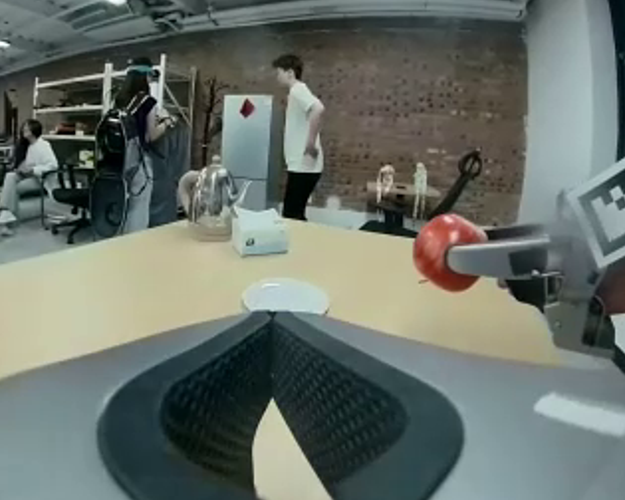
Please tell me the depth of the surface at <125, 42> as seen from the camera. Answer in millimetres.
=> 3086
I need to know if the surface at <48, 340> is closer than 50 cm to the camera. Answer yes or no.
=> Yes.
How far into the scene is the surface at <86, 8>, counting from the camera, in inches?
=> 89.2
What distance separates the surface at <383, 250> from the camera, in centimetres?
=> 87.2
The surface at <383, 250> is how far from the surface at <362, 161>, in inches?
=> 96.4
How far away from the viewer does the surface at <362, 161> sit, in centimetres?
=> 311.3
